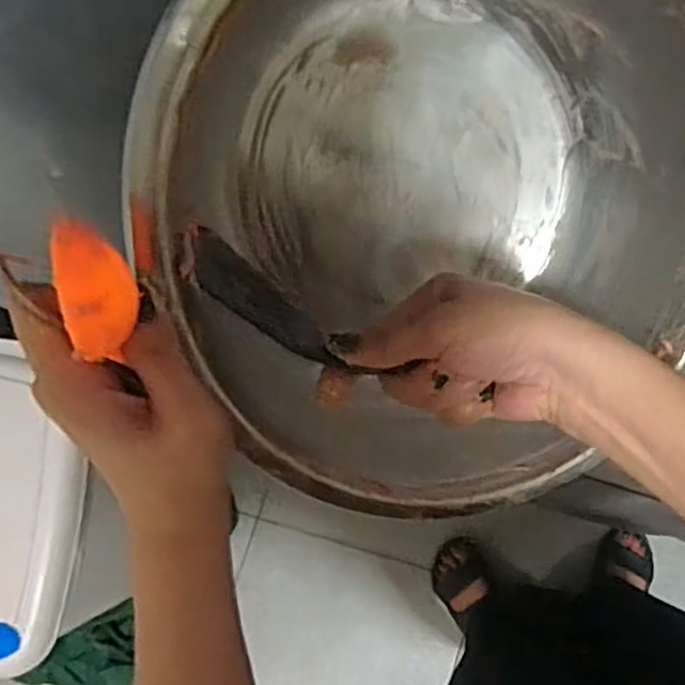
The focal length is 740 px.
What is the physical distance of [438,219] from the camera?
453 millimetres

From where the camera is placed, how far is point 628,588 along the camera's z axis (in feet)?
3.768

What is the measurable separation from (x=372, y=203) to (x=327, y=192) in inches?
1.02

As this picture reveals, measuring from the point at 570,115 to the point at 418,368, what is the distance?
0.205m

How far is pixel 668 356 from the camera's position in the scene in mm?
386

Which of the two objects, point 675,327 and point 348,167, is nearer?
point 675,327

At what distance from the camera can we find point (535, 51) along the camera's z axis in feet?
1.395

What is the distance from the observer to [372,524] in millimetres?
1282

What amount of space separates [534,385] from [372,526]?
1015 mm

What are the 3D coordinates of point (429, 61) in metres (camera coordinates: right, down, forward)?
(0.052, -0.150, 0.414)

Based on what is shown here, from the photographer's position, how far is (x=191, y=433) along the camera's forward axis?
30.7 cm

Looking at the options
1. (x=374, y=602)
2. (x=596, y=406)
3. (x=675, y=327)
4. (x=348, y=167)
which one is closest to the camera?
(x=596, y=406)

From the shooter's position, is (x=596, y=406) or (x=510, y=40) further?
(x=510, y=40)

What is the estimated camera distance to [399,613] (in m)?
1.260

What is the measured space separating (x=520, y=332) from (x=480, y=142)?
17.6 cm

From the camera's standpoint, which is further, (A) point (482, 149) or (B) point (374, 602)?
(B) point (374, 602)

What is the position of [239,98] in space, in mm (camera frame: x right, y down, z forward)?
(-44, -120, 407)

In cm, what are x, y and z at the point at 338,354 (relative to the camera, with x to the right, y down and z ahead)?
(0.2, 0.6, 34.6)

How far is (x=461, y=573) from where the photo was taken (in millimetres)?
1211

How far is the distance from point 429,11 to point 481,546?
98.7cm

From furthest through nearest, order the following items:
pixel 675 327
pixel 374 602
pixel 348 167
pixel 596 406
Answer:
pixel 374 602, pixel 348 167, pixel 675 327, pixel 596 406

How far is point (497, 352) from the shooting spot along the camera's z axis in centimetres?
31.2

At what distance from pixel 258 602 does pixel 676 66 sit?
3.651ft
